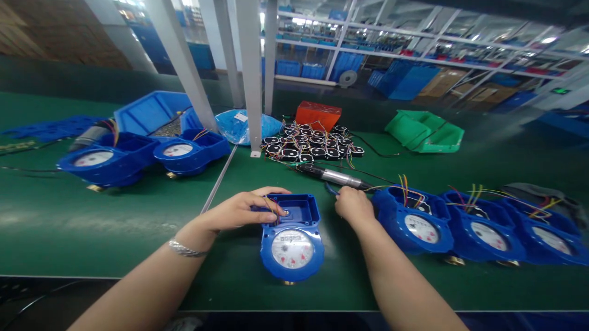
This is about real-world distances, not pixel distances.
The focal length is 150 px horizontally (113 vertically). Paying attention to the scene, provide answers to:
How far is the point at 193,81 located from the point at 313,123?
405mm

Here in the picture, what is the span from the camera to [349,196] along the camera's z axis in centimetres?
29.8

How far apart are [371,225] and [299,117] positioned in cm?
51.5

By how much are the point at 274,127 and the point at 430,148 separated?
1.869 ft

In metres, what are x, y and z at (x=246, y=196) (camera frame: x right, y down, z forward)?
(-0.072, 0.061, 0.216)

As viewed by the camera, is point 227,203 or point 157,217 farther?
point 157,217

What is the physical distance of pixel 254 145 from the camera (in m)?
0.437

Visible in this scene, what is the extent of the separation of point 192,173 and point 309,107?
497mm

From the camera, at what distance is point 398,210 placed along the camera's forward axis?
26.7cm

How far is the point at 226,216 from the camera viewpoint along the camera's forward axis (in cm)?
19.5

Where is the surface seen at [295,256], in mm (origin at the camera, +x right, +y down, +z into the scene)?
(2, 162, 196)

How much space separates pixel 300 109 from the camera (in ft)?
1.815

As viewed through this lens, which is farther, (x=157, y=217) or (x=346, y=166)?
(x=346, y=166)

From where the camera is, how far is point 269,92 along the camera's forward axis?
0.594 m

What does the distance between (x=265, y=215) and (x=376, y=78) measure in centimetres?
563.8

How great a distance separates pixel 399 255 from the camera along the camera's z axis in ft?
0.752

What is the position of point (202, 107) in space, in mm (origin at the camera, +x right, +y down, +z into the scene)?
(-234, -198, 363)

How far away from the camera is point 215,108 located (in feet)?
1.847

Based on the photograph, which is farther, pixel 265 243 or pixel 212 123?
pixel 212 123

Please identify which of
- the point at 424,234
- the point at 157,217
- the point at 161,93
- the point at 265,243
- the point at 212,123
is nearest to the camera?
the point at 265,243

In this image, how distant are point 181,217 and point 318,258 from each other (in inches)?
10.88

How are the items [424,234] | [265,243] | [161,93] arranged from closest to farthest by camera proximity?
[265,243] → [424,234] → [161,93]

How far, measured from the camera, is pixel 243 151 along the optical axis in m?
0.459
